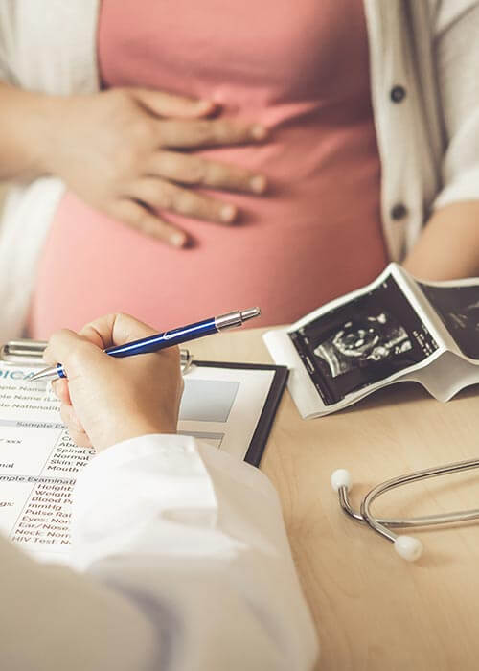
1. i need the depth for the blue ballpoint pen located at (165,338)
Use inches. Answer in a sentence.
The depth of the blue ballpoint pen located at (165,338) is 24.4 inches.
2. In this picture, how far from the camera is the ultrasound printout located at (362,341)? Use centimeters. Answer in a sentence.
The camera sees the ultrasound printout located at (362,341) at a depth of 68.0 centimeters.
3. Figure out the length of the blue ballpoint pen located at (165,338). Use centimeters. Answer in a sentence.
Along its longest axis, the blue ballpoint pen located at (165,338) measures 13.3 centimeters.
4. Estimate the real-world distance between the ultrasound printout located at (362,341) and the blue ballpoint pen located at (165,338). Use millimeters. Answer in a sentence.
A straight line from the ultrasound printout located at (362,341) to the blue ballpoint pen located at (165,338) would be 131 millimeters long.
